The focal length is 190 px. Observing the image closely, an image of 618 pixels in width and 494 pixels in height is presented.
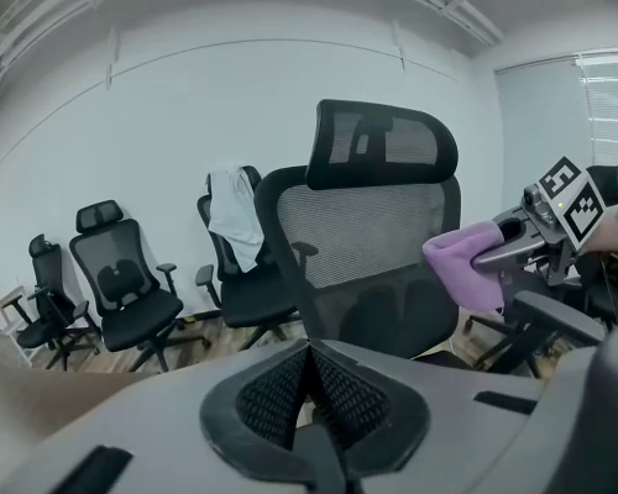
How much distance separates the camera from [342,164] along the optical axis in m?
0.322

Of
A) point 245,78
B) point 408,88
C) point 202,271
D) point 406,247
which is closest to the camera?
point 406,247

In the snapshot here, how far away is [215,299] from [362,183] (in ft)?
3.136

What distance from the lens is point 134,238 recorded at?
105.0 centimetres

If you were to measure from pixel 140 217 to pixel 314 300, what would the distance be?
1454 millimetres

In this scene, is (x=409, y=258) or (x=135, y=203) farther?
(x=135, y=203)

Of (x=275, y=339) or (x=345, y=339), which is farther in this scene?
(x=275, y=339)

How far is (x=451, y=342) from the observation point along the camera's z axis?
0.930m

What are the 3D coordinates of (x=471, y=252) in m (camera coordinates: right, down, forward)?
(0.214, 0.007, 0.201)

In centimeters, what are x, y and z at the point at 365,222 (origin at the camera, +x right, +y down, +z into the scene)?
(11.7, -5.0, 38.0)

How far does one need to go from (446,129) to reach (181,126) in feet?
4.793

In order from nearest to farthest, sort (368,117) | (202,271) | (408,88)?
(368,117), (202,271), (408,88)

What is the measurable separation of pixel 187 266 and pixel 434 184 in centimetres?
153.0

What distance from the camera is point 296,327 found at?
1.268 meters

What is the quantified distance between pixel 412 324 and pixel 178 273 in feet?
4.971

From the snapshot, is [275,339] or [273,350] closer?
[273,350]

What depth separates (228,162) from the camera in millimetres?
1145

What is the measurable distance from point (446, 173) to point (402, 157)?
127mm

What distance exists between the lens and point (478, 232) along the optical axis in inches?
8.08

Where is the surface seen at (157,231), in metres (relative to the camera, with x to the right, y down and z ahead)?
(-1.094, -0.114, 1.131)

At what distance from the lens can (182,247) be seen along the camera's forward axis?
3.979ft

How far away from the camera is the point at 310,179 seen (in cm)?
30.5

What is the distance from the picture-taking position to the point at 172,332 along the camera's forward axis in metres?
1.255
